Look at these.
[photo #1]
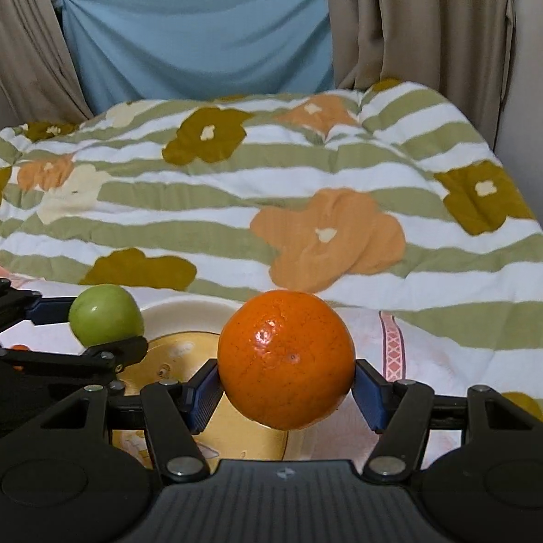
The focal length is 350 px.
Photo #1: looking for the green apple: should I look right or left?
Left.
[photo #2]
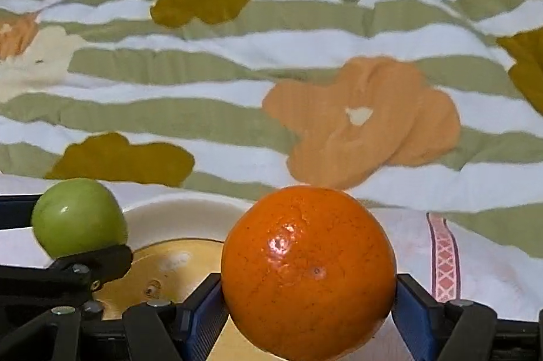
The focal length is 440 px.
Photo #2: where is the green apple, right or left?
Left.
